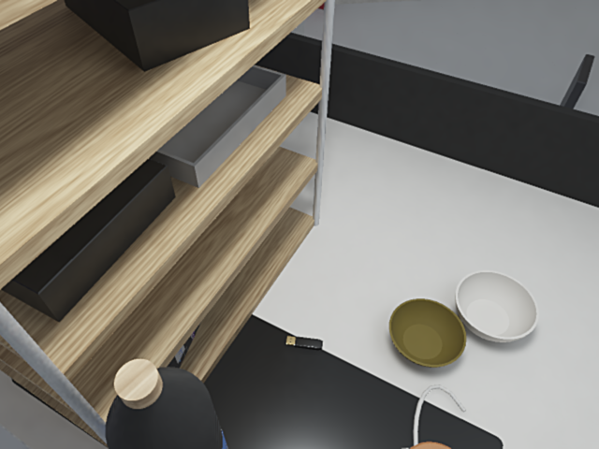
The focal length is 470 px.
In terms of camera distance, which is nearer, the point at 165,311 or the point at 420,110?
the point at 165,311

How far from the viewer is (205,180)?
506 millimetres

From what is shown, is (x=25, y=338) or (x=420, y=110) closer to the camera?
(x=25, y=338)

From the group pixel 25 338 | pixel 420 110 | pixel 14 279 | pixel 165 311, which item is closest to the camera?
pixel 25 338

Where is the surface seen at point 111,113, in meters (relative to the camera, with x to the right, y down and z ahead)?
(-0.149, -0.088, 0.369)

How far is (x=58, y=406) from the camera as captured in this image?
0.604 metres

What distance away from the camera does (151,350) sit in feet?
1.701

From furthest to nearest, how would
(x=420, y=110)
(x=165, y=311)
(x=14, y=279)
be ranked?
(x=420, y=110)
(x=165, y=311)
(x=14, y=279)

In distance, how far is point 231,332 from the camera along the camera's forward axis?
0.679 meters

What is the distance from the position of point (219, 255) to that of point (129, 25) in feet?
0.998

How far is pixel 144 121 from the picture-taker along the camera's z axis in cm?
36.4

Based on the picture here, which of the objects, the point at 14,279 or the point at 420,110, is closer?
the point at 14,279

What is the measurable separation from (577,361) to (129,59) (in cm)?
68.7

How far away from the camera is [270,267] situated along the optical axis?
75.4 cm

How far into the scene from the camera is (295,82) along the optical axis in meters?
0.631

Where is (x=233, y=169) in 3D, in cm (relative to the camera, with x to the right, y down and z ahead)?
(-7.3, -6.0, 52.0)

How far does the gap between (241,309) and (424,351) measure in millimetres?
270

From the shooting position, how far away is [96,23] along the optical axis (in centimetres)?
44.0

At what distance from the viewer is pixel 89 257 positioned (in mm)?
399

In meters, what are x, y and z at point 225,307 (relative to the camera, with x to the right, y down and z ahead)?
(-0.112, 0.124, 0.705)

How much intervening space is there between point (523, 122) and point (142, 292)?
2.311 ft

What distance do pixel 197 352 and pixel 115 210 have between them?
30.8 centimetres

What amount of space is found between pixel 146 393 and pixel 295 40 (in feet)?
2.593
